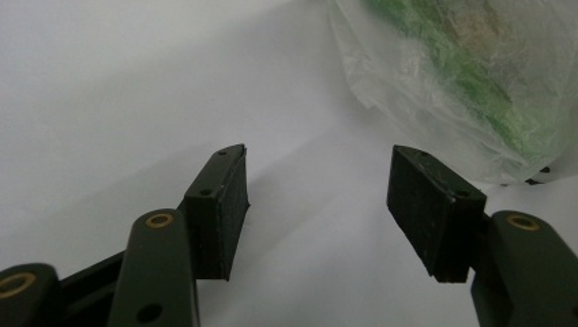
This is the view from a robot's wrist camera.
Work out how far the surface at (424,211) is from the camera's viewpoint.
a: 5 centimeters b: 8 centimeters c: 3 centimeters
b
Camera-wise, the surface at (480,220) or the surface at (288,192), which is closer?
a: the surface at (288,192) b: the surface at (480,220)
b
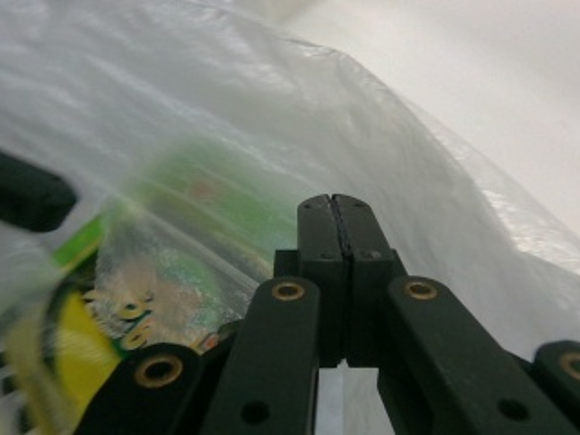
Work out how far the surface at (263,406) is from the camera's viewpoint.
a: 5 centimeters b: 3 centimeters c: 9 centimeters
a
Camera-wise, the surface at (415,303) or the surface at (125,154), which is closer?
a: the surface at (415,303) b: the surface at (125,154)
a
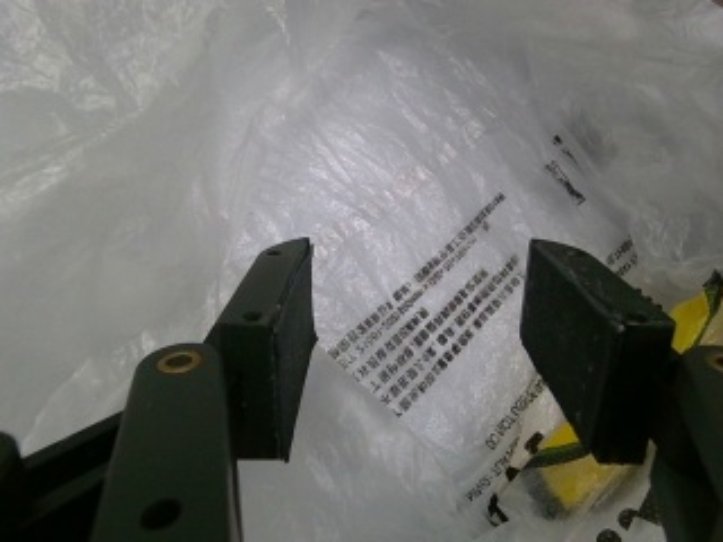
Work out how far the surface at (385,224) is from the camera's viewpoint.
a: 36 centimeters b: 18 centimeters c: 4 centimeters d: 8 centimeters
b
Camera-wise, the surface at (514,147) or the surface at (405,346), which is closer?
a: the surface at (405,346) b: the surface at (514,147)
a
